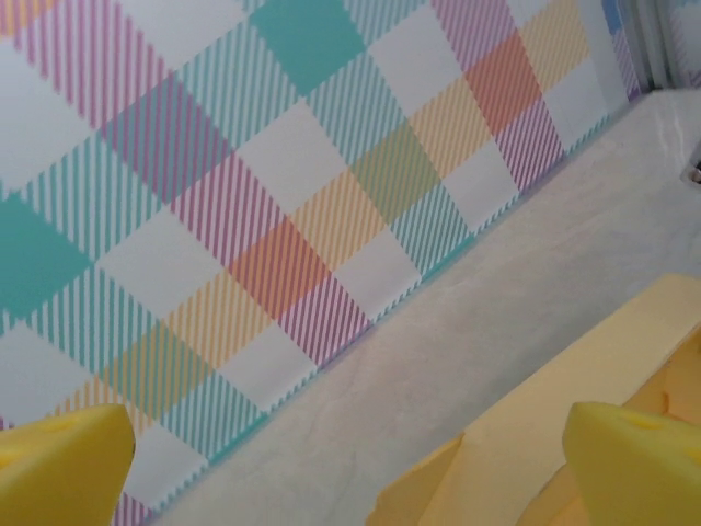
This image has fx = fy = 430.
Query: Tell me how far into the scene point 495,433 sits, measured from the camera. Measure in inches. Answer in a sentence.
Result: The distance from the camera to point 495,433 is 6.9 inches.
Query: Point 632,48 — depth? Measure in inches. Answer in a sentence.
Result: From the lens, point 632,48 is about 22.4 inches away.
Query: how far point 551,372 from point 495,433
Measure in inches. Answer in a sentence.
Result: Point 495,433 lies at a distance from point 551,372 of about 1.5 inches.
